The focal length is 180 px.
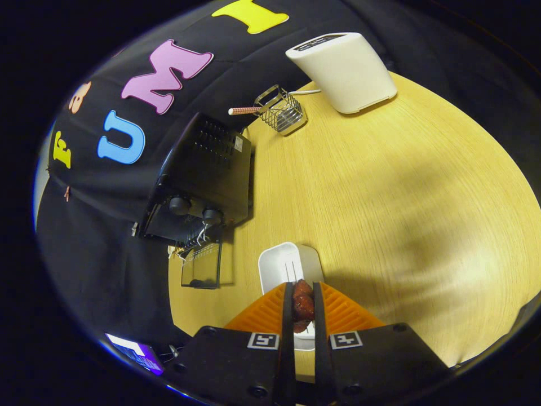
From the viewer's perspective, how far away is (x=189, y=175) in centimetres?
29.2

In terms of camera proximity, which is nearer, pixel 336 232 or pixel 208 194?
pixel 336 232

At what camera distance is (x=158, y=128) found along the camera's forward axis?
64.7cm

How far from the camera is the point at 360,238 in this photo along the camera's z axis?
0.657 ft

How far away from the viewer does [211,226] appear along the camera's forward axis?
36.9 centimetres

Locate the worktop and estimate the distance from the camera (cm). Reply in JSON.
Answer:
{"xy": [386, 197], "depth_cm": 19.6}

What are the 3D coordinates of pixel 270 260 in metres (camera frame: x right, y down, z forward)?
(-0.002, 0.090, 0.243)

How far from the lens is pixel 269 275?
0.23 m

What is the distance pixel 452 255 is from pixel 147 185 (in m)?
1.22

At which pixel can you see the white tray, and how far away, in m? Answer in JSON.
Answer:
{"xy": [281, 263], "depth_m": 0.249}

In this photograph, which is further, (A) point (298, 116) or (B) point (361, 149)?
(A) point (298, 116)

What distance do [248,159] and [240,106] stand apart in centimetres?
37.5

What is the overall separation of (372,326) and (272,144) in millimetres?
452

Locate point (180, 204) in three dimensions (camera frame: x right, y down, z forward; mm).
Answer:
(-152, 1, 282)

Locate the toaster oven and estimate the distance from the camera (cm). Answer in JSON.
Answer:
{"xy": [200, 180], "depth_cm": 30.6}

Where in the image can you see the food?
(302, 308)

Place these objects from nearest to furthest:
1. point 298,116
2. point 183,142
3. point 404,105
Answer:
point 404,105
point 183,142
point 298,116

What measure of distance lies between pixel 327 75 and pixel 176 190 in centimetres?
29.6

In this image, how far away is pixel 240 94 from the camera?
0.58 m

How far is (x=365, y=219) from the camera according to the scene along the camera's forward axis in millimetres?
206

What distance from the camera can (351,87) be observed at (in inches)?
7.97
